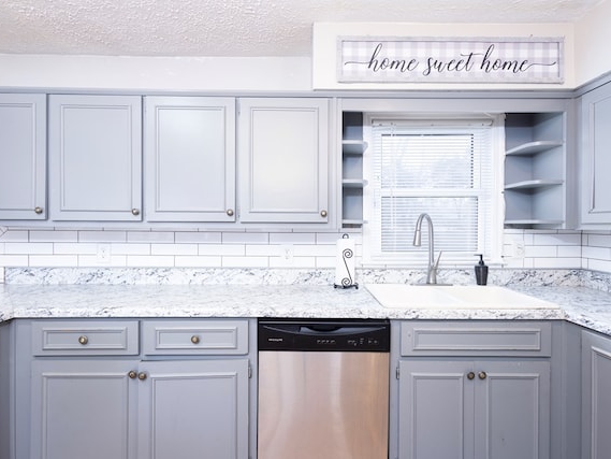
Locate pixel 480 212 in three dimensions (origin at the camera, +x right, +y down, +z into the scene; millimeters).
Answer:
(1123, -110, 2232)

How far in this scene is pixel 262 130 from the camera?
1872 millimetres

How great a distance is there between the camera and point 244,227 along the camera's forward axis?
1904 millimetres

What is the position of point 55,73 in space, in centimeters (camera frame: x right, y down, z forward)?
(-157, -98, 222)

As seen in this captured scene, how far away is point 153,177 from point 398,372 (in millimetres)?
1562

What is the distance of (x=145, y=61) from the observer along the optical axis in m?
2.23

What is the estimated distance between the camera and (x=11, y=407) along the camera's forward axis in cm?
159

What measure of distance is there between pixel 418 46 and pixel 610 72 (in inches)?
35.0

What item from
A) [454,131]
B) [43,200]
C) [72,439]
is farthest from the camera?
[454,131]

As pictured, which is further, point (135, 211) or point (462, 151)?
point (462, 151)

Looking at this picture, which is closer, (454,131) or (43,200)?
(43,200)

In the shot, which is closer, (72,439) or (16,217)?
(72,439)

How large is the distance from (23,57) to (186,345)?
83.2 inches

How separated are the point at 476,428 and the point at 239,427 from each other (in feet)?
3.46

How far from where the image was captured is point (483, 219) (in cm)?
223

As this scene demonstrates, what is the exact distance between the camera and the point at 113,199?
188 cm

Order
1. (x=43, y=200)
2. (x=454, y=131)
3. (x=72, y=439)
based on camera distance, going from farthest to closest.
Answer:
(x=454, y=131), (x=43, y=200), (x=72, y=439)

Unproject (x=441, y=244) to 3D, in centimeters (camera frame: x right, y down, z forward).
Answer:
(87, 10, 223)

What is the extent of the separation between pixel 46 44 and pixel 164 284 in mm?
1579

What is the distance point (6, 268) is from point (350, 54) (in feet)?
7.82

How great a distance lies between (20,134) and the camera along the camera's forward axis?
1.86m

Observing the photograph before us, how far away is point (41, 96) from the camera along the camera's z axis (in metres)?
1.86

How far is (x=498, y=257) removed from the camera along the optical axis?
221 cm
